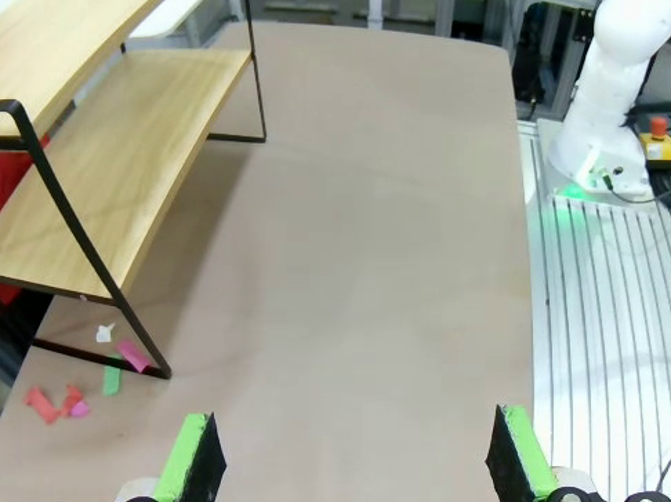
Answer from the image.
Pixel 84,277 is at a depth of 0.408 m.
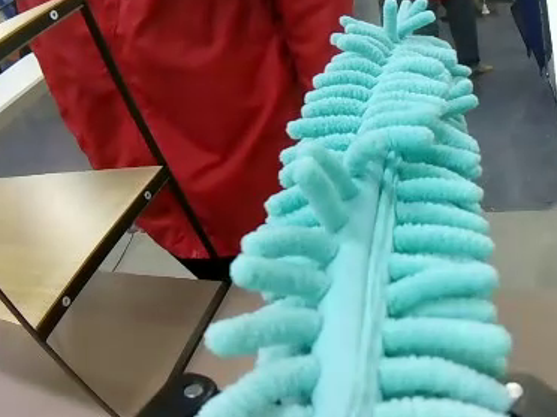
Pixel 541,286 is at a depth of 1.421 m.
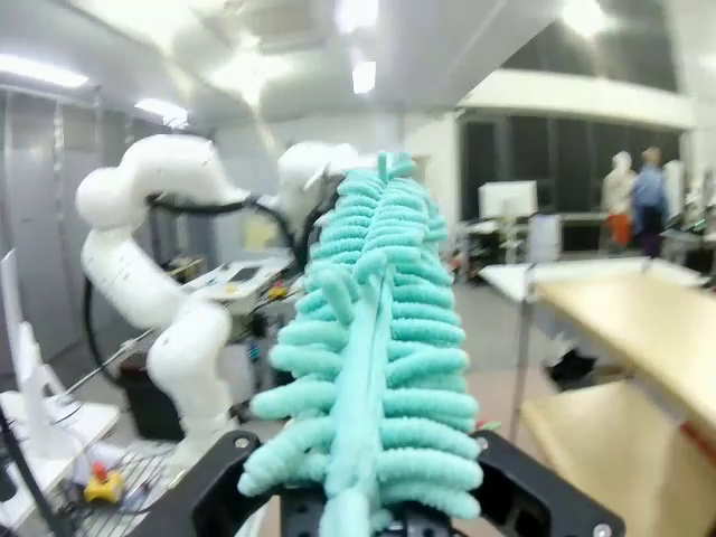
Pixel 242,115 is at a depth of 4.803 m.
